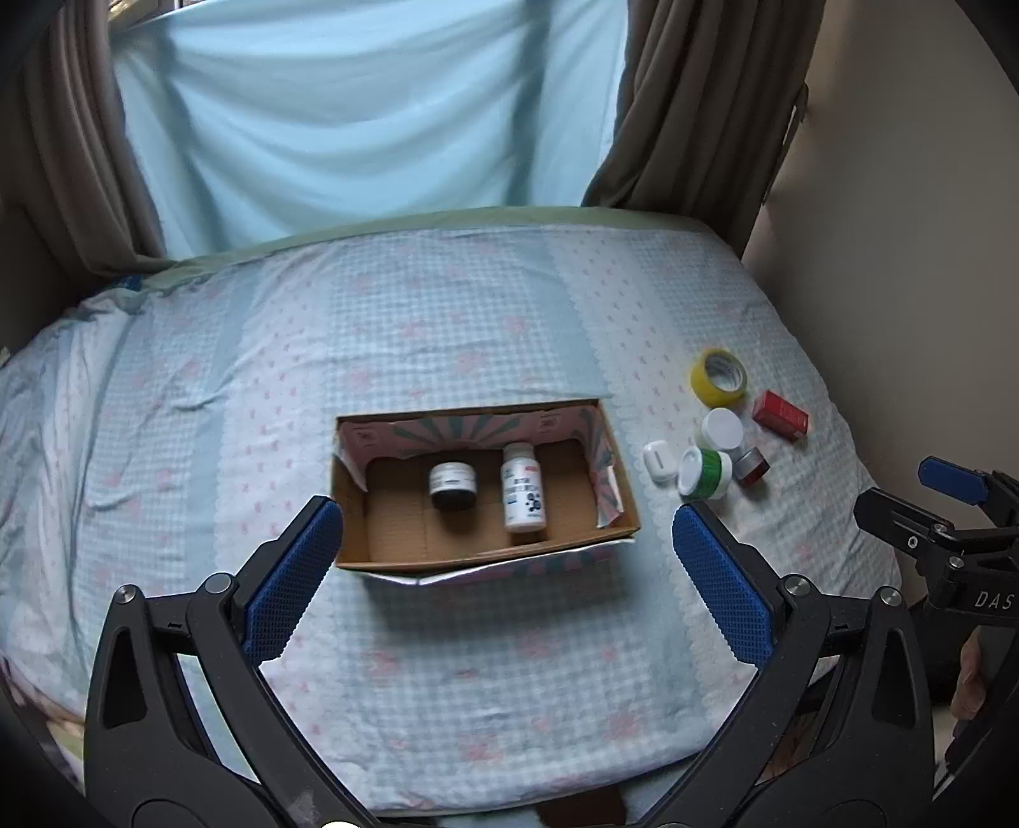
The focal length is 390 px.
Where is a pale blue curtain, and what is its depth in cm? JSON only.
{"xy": [357, 114], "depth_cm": 71.5}
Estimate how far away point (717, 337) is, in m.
0.656
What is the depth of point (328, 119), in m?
0.700
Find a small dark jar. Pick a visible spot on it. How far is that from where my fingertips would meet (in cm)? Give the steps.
Where the fingertips would meet: at (510, 491), depth ≈ 13.1 cm
Small dark jar: at (454, 485), depth ≈ 43.3 cm
Forward = object depth − fingertip depth = 43.3 − 13.1 = 30.2 cm
Right of the fingertips ≈ -6.4 cm
Down from the fingertips ≈ 7.4 cm
Straight-line distance = √(forward² + right² + down²) = √(30.2² + (-6.4)² + 7.4²) = 31.7 cm
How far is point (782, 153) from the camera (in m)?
0.680
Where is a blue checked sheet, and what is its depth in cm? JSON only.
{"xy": [445, 356], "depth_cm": 58.7}
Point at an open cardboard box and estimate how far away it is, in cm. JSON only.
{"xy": [400, 520], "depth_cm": 44.6}
